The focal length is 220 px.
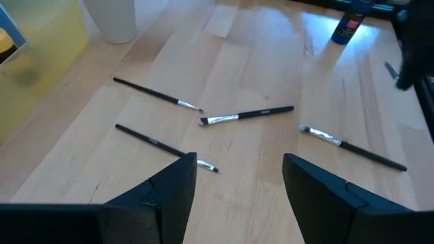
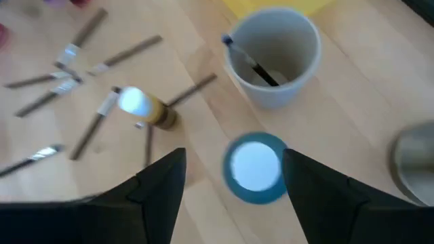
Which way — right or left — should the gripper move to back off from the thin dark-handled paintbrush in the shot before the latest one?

right

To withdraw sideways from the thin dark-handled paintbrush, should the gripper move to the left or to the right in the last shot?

right

